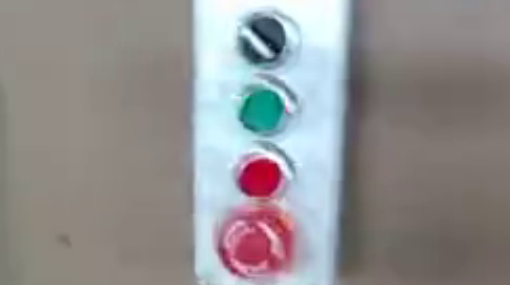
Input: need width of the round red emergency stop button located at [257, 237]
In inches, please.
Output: 1.5 in
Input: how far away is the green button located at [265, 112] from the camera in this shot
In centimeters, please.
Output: Close to 38.8 cm.
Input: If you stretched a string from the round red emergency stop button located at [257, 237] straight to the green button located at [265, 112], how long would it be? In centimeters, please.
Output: Somewhere around 6.3 cm.
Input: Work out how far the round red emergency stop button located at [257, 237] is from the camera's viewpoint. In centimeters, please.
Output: 40.2 cm.
